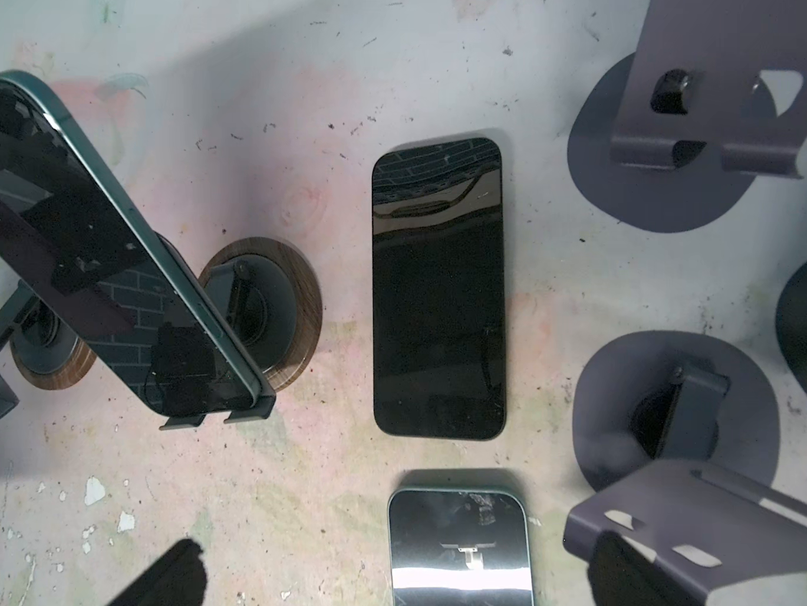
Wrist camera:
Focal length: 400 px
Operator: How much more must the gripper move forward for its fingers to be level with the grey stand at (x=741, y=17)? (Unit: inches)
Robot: 3.3
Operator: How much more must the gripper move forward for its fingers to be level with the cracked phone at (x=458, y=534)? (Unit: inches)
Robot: 3.0
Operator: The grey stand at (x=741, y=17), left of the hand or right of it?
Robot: right
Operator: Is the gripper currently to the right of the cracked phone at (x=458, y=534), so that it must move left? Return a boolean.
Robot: False
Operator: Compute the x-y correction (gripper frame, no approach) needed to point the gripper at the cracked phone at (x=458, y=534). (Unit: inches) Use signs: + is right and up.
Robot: [1.4, -3.6]
